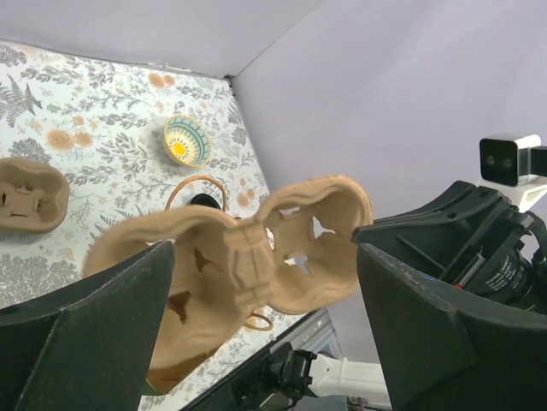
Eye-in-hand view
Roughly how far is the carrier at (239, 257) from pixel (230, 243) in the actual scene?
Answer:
~1.2 centimeters
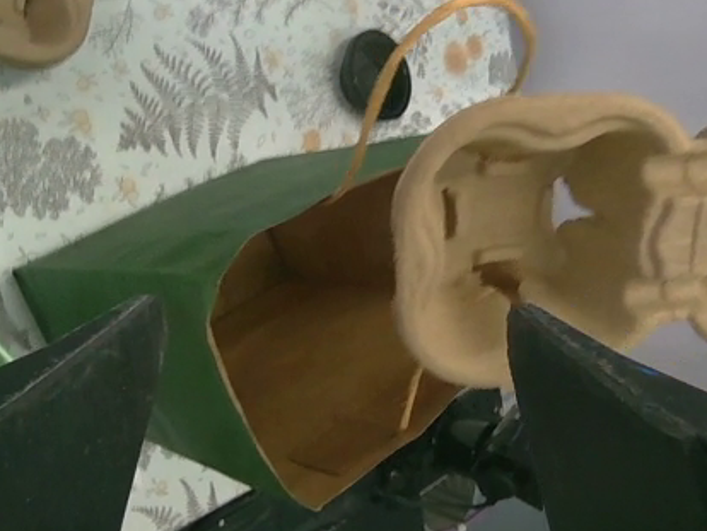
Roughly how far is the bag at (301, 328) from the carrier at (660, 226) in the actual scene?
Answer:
~28.3 centimeters
